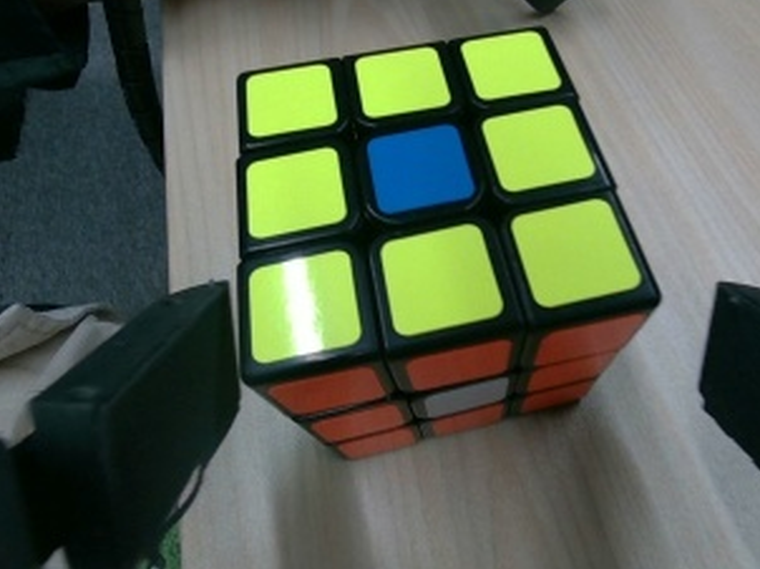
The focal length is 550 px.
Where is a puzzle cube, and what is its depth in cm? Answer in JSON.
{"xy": [451, 293], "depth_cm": 7.3}
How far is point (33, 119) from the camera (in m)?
1.110
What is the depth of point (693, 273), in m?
0.137
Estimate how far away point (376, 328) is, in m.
0.072
